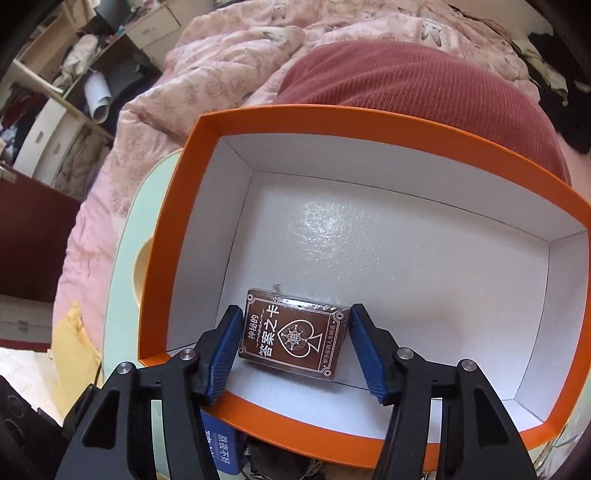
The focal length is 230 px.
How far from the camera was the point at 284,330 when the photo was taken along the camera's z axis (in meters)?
0.108

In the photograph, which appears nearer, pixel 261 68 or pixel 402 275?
pixel 402 275

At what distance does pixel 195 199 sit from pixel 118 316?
0.597 ft

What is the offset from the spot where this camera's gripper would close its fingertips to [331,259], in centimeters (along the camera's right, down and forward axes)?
(2.0, -3.2, 0.2)

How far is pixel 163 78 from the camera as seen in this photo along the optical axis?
22.80 inches

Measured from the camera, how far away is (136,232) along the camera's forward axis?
0.195 meters

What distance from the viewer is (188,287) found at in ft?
0.383

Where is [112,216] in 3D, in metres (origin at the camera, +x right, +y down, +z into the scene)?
(-0.396, -0.076, 0.371)

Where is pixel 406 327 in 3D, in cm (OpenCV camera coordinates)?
(6.4, 4.4, 11.5)

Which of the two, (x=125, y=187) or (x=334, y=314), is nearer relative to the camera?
(x=334, y=314)

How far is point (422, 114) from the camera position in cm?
10.5

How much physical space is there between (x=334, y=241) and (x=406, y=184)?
0.179 feet

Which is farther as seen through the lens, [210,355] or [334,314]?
[334,314]

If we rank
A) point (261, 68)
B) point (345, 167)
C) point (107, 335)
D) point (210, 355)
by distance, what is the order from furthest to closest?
1. point (261, 68)
2. point (107, 335)
3. point (345, 167)
4. point (210, 355)

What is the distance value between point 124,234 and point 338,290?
9.11 inches

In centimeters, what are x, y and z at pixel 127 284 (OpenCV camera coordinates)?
(-17.2, 3.4, 18.5)

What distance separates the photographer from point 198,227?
116 millimetres

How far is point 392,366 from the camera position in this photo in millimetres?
69

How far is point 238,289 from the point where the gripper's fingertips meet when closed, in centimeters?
4.2

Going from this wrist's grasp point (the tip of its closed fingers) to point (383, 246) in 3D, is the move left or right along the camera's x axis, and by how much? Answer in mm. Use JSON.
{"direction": "right", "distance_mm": 50}

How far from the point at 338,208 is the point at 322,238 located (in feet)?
0.068

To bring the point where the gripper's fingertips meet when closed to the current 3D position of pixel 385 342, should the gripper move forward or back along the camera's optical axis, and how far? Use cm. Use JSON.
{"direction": "back", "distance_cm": 4.9}

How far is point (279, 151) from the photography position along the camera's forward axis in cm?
12.1

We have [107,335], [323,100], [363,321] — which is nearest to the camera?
[363,321]

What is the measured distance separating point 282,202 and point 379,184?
0.062m

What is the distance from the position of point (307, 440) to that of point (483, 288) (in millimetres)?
129

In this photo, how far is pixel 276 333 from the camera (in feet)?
0.355
